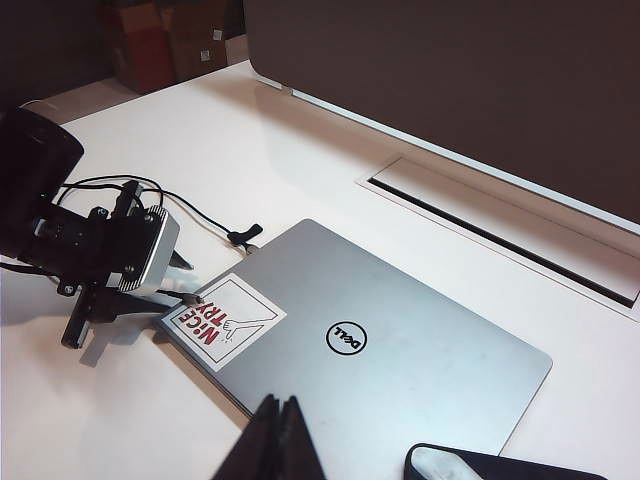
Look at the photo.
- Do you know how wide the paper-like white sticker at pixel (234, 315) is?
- Roughly 3.6 inches.
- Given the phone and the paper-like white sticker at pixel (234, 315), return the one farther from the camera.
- The paper-like white sticker.
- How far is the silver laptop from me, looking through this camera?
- Roughly 16.7 inches.
